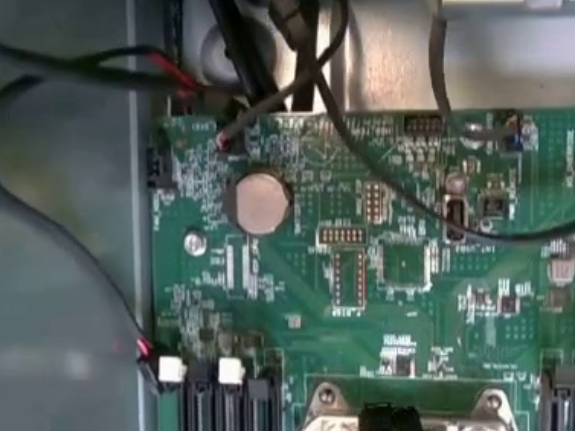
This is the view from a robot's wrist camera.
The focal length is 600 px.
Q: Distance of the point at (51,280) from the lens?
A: 165 millimeters
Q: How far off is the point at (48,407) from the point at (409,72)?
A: 155 millimeters
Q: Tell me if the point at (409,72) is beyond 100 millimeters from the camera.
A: yes
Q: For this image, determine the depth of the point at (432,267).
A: 196 millimeters
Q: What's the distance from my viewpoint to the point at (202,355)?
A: 214 millimeters
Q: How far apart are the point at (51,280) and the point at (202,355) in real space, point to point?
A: 67 millimeters
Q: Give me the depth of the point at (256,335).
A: 209 millimeters
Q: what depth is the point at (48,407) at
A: 162 millimeters
